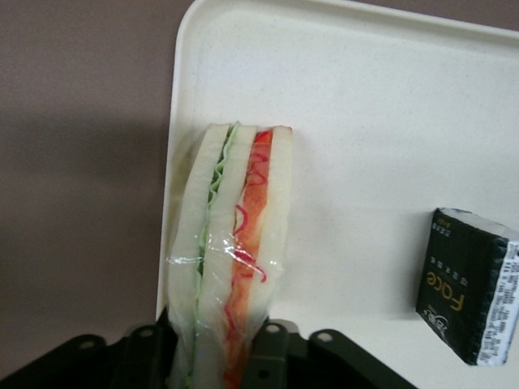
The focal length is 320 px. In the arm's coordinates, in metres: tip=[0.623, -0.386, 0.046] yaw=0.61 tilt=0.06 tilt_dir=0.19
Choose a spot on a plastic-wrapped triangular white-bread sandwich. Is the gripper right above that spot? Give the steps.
Plastic-wrapped triangular white-bread sandwich: pixel (231, 250)
Going straight down, the gripper lands at: (238, 299)
Error right in the image ≈ -0.001 m
Error up in the image ≈ 0.040 m
Image right, in the arm's axes = (cos(yaw), sin(yaw)) = (cos(0.61), sin(0.61)) = (0.820, 0.573)
Image up, in the arm's axes = (-sin(yaw), cos(yaw)) = (-0.573, 0.820)
Move = error right × image right + error up × image up = -0.001 × (0.820, 0.573) + 0.040 × (-0.573, 0.820) = (-0.024, 0.032) m
Target = tip + move = (0.623, -0.386) + (-0.024, 0.032) = (0.599, -0.354) m
Distance to move = √((-0.024)² + 0.032²) = 0.040 m
Lined up (within 0.02 m)? 0.040 ≥ 0.02, so no
